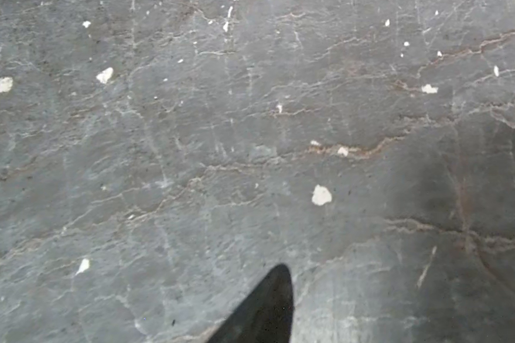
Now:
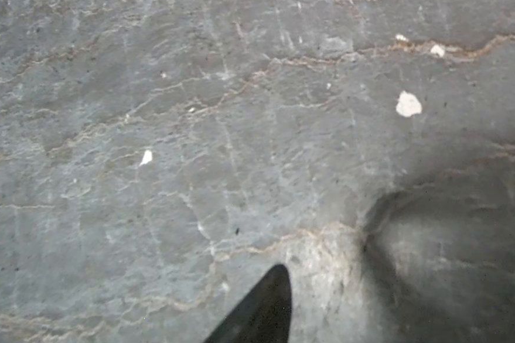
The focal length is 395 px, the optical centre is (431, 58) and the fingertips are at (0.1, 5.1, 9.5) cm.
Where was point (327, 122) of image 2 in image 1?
[255, 215]
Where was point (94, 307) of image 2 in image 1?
out of view
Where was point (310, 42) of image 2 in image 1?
[241, 150]
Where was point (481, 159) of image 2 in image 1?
[377, 233]
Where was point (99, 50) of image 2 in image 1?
[36, 169]
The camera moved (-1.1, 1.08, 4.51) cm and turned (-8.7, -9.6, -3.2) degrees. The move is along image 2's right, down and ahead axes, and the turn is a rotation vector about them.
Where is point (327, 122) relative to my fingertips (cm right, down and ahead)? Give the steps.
Same point in image 1: (255, 215)
Lens distortion: small, but non-square pixels can throw off triangulation
Estimated depth: about 12.1 cm
Right of the camera: about -3.2 cm
Down from the camera: about 1.8 cm
Offset = (right, down, depth) - fingertips = (-3.2, 1.8, 12.1) - (0.1, 5.1, 9.5) = (-3.3, -3.3, 2.6) cm
Would the fingertips close on that exact spot? no
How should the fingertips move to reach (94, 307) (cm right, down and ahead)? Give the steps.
Same point in image 1: out of view, so can't triangulate
Estimated depth: about 13.7 cm
Right of the camera: about -11.7 cm
Down from the camera: about 8.1 cm
Offset = (right, down, depth) - fingertips = (-11.7, 8.1, 13.7) - (0.1, 5.1, 9.5) = (-11.8, 3.0, 4.2) cm
Would the fingertips close on that exact spot? no
